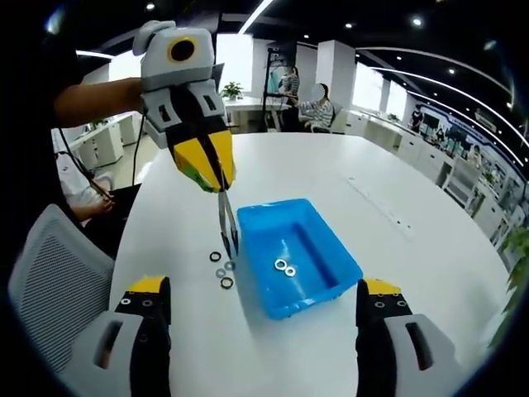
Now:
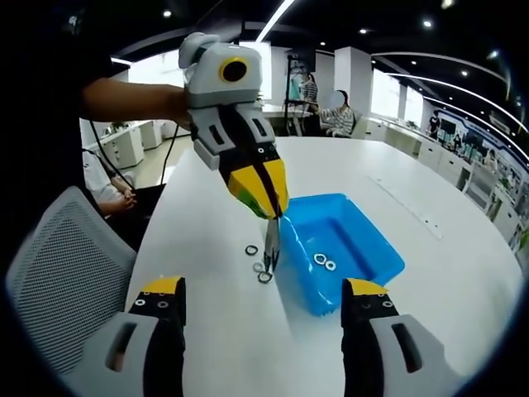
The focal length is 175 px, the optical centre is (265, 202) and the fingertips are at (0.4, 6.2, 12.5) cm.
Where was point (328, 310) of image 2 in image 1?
[286, 316]
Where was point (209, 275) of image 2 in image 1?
[178, 281]
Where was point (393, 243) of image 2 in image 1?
[351, 251]
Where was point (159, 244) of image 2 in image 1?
[133, 251]
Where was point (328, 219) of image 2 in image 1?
[293, 224]
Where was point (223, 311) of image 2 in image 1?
[191, 315]
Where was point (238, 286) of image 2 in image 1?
[203, 292]
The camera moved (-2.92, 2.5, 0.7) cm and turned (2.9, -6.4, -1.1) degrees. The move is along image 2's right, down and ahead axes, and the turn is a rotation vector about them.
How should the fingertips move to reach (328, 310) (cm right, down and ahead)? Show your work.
Match in image 1: (286, 316)
Lens distortion: too large to triangulate
Depth by eye ≈ 14.9 cm
Right of the camera ≈ 6.6 cm
Down from the camera ≈ 11.2 cm
Offset = (right, down, depth) − fingertips = (6.6, 11.2, 14.9) − (0.4, 6.2, 12.5) = (6.2, 5.0, 2.4) cm
Would closing now pinch that exact spot? no
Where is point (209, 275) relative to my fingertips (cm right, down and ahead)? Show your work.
Match in image 1: (178, 281)
Lens distortion: too large to triangulate
Depth by eye ≈ 20.8 cm
Right of the camera ≈ -7.3 cm
Down from the camera ≈ 9.5 cm
Offset = (right, down, depth) − fingertips = (-7.3, 9.5, 20.8) − (0.4, 6.2, 12.5) = (-7.7, 3.3, 8.3) cm
Would closing now pinch that exact spot? no
